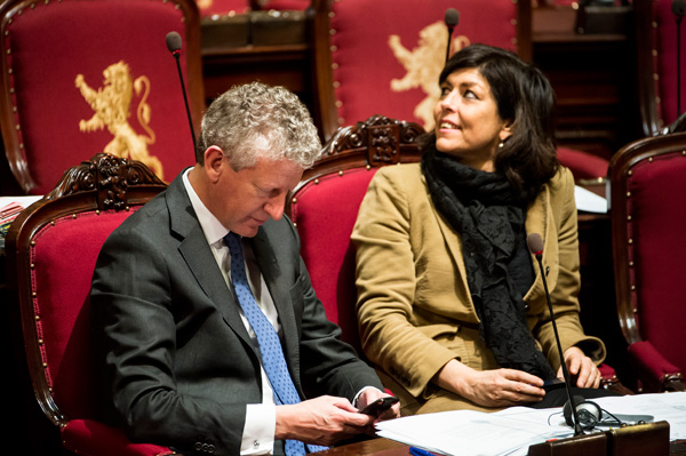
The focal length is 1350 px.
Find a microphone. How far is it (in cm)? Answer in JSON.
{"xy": [537, 254], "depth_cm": 237.0}
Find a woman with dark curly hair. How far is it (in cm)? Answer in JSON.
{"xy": [476, 250], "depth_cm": 285.2}
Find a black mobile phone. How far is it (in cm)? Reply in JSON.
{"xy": [380, 406], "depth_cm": 238.1}
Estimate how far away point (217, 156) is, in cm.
241.4
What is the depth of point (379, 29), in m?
3.58
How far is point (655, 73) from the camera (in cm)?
382.1
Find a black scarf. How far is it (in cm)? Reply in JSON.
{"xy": [488, 254], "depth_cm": 283.3}
